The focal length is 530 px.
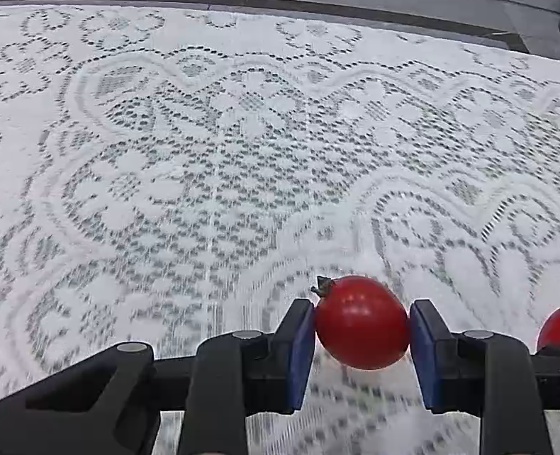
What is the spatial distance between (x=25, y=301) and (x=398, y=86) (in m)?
0.25

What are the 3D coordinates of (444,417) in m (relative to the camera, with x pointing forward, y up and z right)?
(0.195, -0.077, 0.063)

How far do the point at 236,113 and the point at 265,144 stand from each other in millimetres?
30

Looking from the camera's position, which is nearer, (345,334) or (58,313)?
(345,334)

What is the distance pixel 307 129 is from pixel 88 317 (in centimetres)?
15.8

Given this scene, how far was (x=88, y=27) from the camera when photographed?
34.1 cm

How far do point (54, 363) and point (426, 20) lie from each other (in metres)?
1.26

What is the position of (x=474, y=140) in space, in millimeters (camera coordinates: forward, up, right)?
(303, 52, 118)

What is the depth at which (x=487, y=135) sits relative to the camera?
30.7 cm

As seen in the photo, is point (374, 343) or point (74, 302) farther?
point (74, 302)

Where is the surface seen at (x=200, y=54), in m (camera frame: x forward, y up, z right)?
(0.331, 0.111, -0.054)

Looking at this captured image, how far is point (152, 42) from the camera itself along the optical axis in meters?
0.33

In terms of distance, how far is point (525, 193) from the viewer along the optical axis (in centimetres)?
27.8

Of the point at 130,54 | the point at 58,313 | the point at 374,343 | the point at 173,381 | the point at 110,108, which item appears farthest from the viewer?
the point at 130,54

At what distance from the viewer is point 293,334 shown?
126mm

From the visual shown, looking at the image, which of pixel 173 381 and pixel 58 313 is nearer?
pixel 173 381

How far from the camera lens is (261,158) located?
0.28 meters

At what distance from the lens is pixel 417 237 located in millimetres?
251

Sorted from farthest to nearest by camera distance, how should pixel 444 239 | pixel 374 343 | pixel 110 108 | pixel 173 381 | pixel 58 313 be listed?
pixel 110 108 > pixel 444 239 > pixel 58 313 > pixel 374 343 > pixel 173 381

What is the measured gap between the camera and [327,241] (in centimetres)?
24.7

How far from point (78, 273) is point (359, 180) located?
0.15m

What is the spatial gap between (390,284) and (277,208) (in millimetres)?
65

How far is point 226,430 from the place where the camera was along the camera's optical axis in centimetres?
7.5
